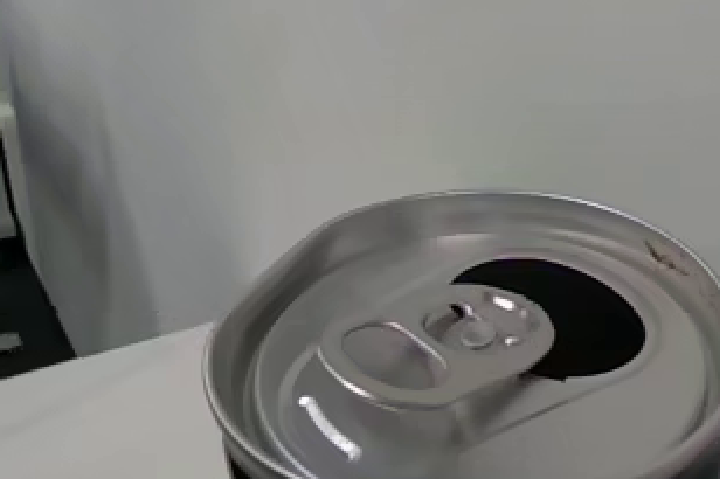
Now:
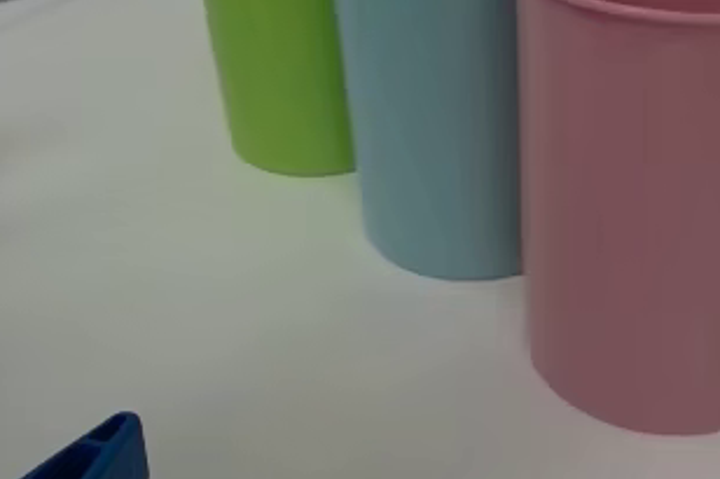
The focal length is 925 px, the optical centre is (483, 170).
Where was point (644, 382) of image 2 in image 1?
out of view
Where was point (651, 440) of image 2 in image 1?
out of view
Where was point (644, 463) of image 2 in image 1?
out of view
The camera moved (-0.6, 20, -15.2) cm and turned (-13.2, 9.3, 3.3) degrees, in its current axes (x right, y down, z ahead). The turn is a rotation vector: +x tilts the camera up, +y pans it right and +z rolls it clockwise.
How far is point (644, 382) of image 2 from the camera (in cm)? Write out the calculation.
Same point in image 1: out of view, so can't triangulate
Depth: about 44.2 cm
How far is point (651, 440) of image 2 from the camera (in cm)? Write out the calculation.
Same point in image 1: out of view, so can't triangulate
Depth: about 45.3 cm
